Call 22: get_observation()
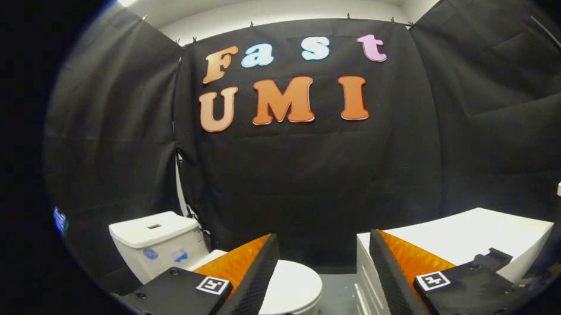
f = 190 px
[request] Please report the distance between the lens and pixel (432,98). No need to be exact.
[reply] 36 in.
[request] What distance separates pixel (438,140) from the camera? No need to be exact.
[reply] 36 in.
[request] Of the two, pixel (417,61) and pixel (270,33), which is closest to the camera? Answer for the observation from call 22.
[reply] Pixel (417,61).
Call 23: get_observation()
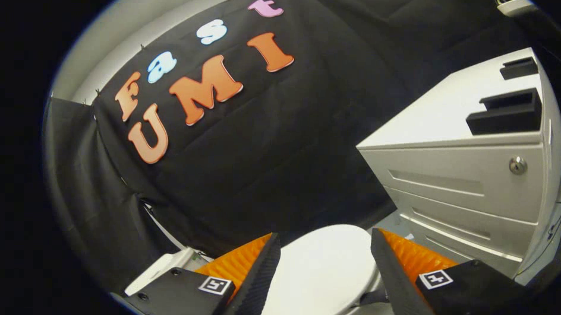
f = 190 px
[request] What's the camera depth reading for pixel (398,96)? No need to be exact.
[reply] 36 in.
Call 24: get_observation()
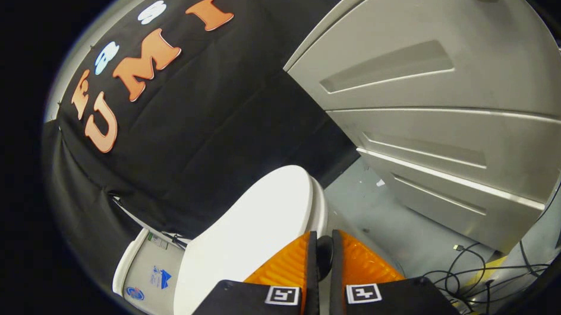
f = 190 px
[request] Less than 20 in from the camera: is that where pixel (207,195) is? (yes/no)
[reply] No.
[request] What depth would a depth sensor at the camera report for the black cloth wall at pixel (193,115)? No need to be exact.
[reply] 36 in.
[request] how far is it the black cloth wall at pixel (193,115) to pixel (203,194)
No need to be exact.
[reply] 23 in.
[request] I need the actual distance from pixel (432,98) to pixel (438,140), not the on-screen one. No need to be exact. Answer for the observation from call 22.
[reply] 13 in.
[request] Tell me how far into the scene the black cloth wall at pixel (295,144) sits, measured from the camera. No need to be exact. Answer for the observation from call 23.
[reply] 41 in.
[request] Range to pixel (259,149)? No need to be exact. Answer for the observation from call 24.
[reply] 43 in.
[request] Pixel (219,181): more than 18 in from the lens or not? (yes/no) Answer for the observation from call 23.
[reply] Yes.
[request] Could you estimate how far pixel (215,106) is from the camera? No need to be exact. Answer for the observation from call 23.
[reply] 40 in.
